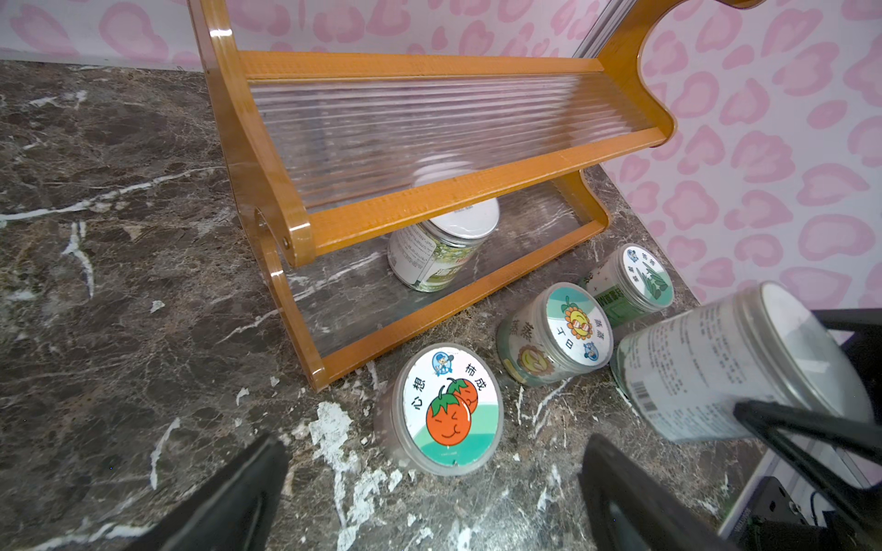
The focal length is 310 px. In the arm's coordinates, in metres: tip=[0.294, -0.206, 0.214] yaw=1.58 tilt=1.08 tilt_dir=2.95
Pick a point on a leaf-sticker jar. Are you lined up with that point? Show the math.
Leaf-sticker jar: at (629, 285)
Where the gripper would land if lowered vertically: (348, 475)
Offset right in the picture ≈ 0.289 m
Offset up in the picture ≈ 0.177 m
Picture right, in the arm's axes = (cos(yaw), sin(yaw)) = (cos(1.58), sin(1.58)) = (-0.009, 1.000)
Picture up, in the arm's axes = (-sin(yaw), cos(yaw)) = (-1.000, -0.009)
Move = offset right × picture right + offset up × picture up = 0.289 × (-0.009, 1.000) + 0.177 × (-1.000, -0.009) = (-0.180, 0.287) m
Target = tip + move = (0.294, -0.206) + (-0.180, 0.287) = (0.114, 0.081) m
Distance to move = √((-0.180)² + 0.287²) = 0.339 m
Lined up (within 0.02 m)? 0.339 ≥ 0.02, so no
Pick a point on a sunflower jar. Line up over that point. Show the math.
Sunflower jar: at (556, 337)
Where the gripper would land if lowered vertically: (348, 475)
Offset right in the picture ≈ 0.162 m
Offset up in the picture ≈ 0.100 m
Picture right, in the arm's axes = (cos(yaw), sin(yaw)) = (cos(1.58), sin(1.58)) = (-0.009, 1.000)
Picture up, in the arm's axes = (-sin(yaw), cos(yaw)) = (-1.000, -0.009)
Move = offset right × picture right + offset up × picture up = 0.162 × (-0.009, 1.000) + 0.100 × (-1.000, -0.009) = (-0.101, 0.161) m
Target = tip + move = (0.294, -0.206) + (-0.101, 0.161) = (0.193, -0.045) m
Distance to move = √((-0.101)² + 0.161²) = 0.190 m
Already lined up (within 0.02 m)? 0.190 ≥ 0.02, so no
